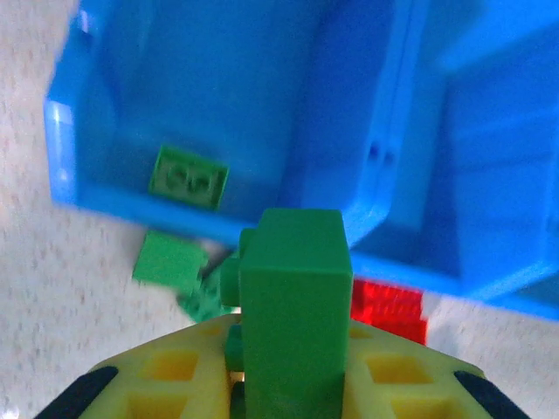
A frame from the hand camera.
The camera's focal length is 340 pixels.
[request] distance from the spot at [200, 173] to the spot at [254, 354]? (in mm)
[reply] Around 185 millimeters, point to point.
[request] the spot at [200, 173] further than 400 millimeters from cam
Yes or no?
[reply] no
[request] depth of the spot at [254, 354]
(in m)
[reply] The spot at [254, 354] sits about 0.065 meters away.
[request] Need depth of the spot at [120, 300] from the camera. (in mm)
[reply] Looks like 233 millimeters.
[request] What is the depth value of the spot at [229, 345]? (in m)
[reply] Estimated at 0.069 meters.
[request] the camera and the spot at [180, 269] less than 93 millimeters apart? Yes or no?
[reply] no
